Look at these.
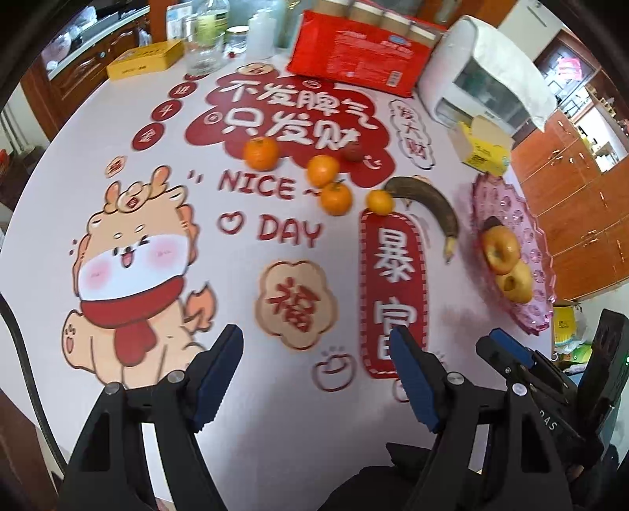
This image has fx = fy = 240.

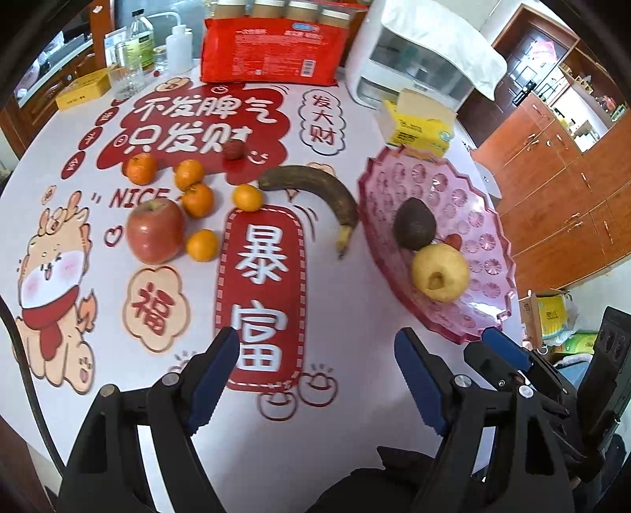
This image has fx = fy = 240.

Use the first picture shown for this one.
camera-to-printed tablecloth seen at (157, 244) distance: 23 cm
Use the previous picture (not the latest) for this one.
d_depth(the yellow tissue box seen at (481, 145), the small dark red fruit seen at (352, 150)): 6 cm
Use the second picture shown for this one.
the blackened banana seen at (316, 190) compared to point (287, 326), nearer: point (287, 326)
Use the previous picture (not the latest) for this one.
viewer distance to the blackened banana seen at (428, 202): 31 cm
